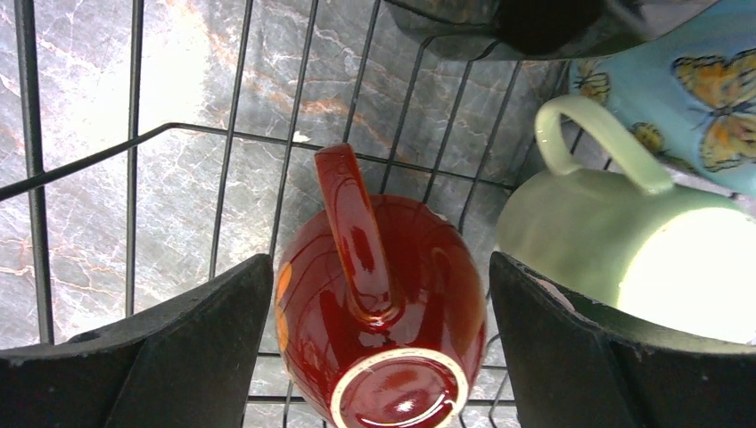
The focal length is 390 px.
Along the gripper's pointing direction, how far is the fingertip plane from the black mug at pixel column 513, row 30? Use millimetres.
Estimated 25 millimetres.
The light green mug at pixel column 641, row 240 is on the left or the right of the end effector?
Right, I think.
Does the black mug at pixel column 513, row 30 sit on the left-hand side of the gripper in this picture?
No.
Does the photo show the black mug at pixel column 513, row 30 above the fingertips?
Yes.
